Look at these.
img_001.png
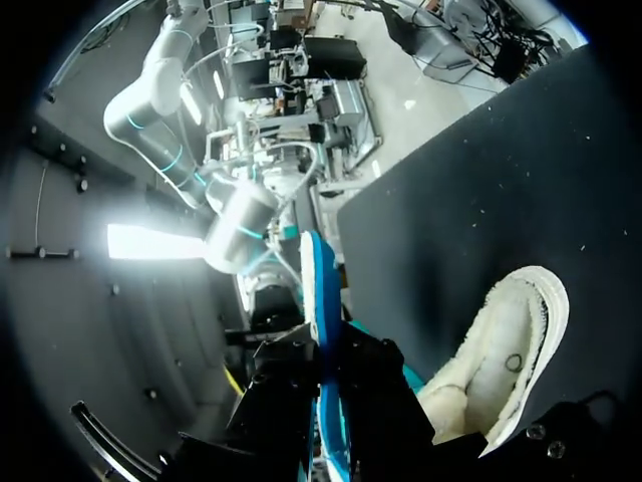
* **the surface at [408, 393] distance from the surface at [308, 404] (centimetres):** 4
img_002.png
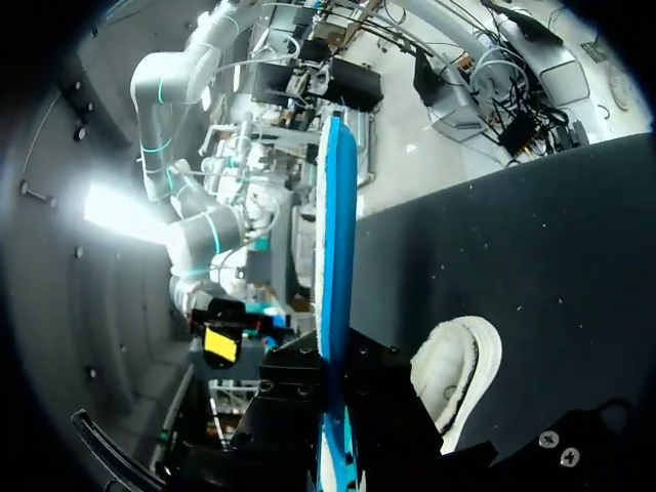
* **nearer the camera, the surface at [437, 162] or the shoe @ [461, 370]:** shoe @ [461, 370]
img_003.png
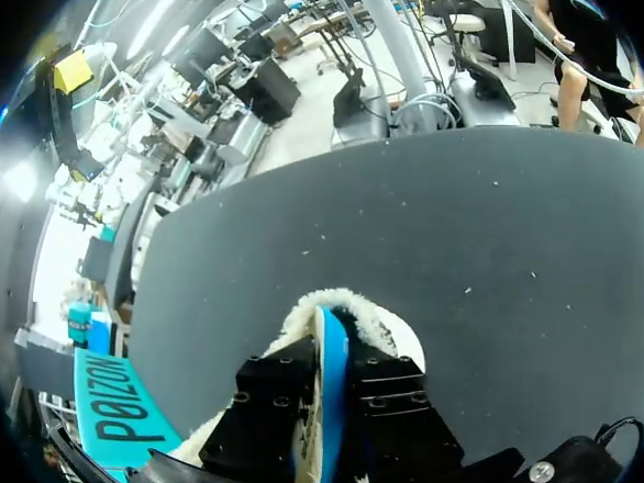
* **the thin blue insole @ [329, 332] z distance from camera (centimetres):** 9
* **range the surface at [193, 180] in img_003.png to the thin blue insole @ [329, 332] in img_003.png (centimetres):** 295
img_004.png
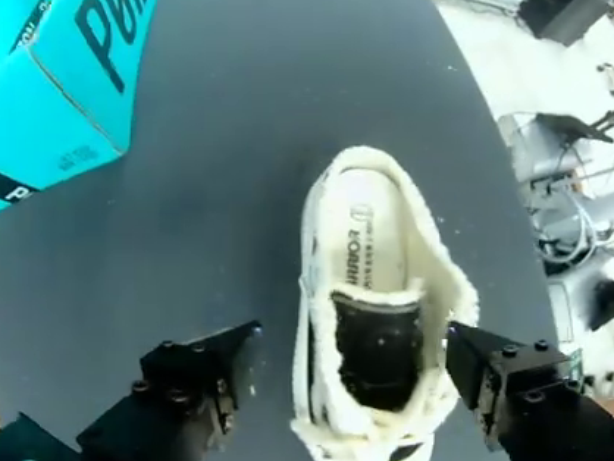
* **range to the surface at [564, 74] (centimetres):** 135
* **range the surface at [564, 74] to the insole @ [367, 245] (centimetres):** 228
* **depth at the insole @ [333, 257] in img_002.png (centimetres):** 7
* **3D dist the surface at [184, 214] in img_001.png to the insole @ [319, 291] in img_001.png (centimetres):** 444
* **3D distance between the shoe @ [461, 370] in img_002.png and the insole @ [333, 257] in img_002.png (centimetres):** 17
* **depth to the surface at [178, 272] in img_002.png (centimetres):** 33
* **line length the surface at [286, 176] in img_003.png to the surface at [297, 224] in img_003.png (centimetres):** 7
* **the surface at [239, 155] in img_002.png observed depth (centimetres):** 154
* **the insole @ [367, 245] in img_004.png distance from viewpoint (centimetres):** 20
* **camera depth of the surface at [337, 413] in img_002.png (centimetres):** 8
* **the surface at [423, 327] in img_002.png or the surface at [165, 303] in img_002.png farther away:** surface at [165, 303] in img_002.png
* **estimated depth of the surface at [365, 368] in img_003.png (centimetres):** 8
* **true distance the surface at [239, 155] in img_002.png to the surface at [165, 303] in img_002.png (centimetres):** 405
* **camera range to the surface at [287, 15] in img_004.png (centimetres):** 29
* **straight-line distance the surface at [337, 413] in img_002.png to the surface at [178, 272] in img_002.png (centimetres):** 39
